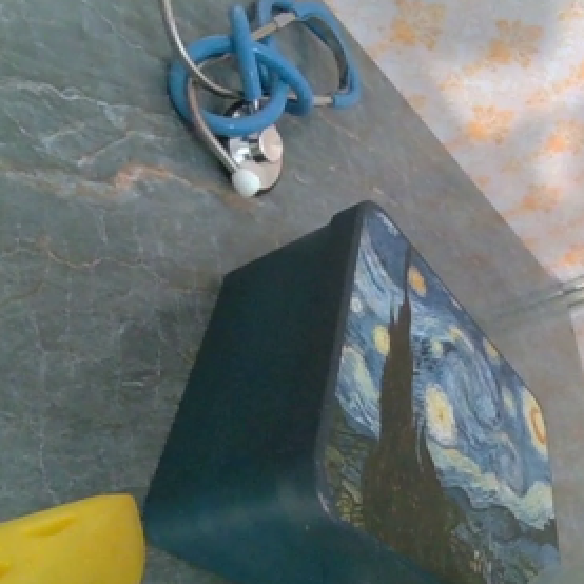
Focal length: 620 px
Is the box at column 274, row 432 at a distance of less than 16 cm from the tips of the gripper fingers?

yes

